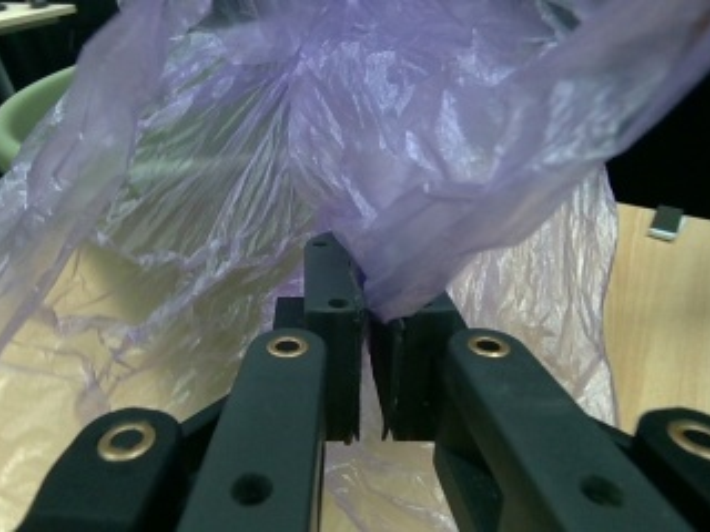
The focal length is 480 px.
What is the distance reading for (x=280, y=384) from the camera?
62 millimetres

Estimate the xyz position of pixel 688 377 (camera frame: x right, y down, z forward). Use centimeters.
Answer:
(21.2, 7.2, 32.2)

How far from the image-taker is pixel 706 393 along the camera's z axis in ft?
1.021

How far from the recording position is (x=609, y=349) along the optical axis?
0.343 meters

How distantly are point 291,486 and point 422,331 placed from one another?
0.127ft

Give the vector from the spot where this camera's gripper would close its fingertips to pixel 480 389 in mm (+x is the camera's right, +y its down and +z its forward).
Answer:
(14, 8, -53)

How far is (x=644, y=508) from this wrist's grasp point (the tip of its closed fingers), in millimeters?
75

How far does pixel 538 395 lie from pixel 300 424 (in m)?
0.029

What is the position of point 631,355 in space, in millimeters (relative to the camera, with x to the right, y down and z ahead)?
(186, 61, 338)

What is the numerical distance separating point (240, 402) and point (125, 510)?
1.7 centimetres

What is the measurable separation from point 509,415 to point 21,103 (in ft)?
0.797

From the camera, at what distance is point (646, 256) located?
42.9 cm

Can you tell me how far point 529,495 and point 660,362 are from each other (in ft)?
1.120

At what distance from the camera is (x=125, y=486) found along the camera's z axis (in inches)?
1.85

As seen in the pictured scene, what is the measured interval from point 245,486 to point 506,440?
0.028 meters

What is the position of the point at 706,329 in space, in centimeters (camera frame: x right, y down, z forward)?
(24.7, 4.5, 35.6)

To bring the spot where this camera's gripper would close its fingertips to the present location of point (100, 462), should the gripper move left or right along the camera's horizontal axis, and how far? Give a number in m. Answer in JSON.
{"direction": "left", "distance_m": 0.028}

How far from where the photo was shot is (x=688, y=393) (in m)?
0.311

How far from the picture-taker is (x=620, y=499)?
1.82 inches

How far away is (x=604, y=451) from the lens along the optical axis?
0.167 feet

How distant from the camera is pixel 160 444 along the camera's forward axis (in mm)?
52
